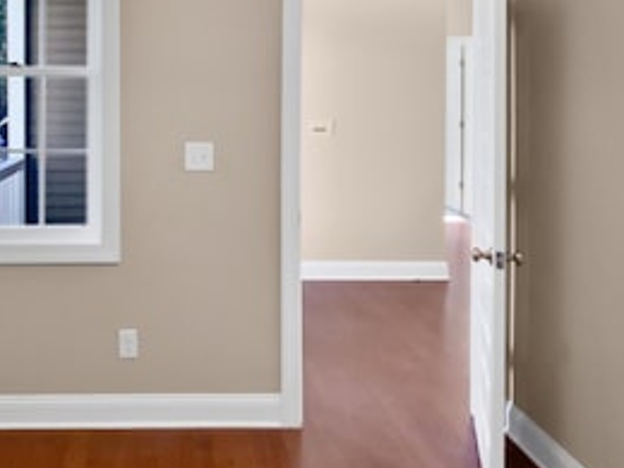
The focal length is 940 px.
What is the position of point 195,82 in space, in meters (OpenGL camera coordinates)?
(-0.50, 0.64, -3.96)

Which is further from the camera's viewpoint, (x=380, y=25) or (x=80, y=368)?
(x=380, y=25)

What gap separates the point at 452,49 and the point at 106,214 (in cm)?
817

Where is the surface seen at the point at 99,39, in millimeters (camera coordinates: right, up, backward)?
(-898, 822, -3894)

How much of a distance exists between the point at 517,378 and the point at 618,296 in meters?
0.97

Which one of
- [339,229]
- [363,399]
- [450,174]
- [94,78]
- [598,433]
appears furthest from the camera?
[450,174]

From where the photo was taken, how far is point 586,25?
3.32m

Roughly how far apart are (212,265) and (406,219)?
4289mm

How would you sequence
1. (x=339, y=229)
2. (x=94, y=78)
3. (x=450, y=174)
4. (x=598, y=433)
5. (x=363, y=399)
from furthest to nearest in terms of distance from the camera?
1. (x=450, y=174)
2. (x=339, y=229)
3. (x=363, y=399)
4. (x=94, y=78)
5. (x=598, y=433)

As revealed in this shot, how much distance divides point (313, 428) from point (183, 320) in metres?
0.74

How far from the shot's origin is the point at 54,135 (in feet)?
13.2

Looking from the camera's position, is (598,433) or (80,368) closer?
(598,433)

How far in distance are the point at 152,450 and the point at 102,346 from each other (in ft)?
1.70

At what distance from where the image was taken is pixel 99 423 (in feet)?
13.0

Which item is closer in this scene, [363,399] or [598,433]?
[598,433]

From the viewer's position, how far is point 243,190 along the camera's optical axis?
4031 mm

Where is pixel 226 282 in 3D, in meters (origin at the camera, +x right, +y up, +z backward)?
(-0.37, -0.21, -4.04)

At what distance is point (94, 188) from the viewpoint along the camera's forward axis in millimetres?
3962

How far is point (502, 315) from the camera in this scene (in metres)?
3.15

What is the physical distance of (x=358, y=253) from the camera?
808cm

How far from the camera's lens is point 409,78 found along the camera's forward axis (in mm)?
8150

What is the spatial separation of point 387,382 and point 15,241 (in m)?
2.07

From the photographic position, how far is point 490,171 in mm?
3348
